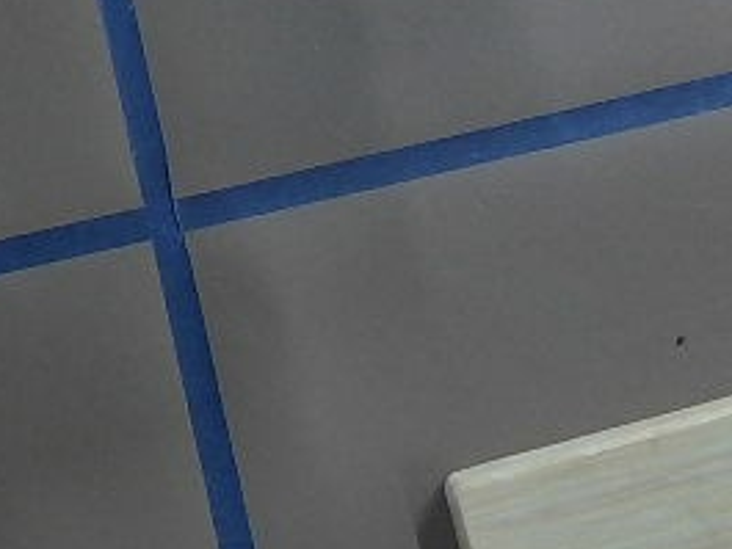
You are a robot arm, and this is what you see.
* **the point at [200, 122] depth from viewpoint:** 37 centimeters
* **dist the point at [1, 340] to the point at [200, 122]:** 9 centimeters
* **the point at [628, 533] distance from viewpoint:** 37 centimeters
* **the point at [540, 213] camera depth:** 38 centimeters
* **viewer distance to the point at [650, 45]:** 38 centimeters
